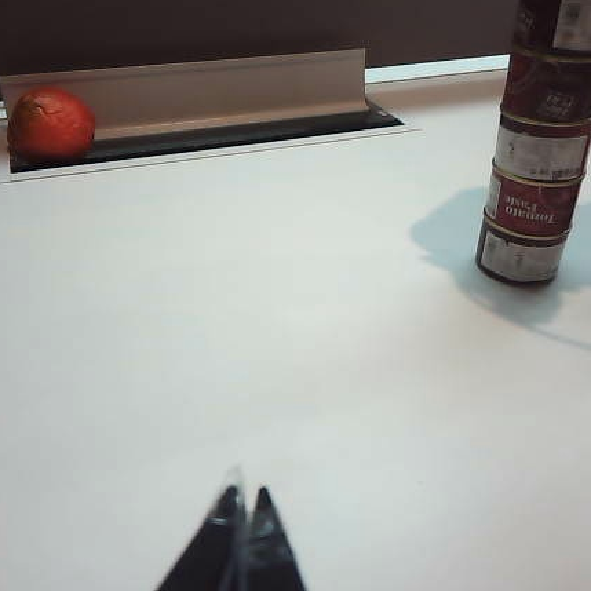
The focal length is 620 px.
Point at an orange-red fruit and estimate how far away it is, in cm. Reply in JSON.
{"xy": [50, 123], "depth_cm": 52.1}
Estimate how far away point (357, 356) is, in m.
0.334
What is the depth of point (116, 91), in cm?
60.5
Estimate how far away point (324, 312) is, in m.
0.366
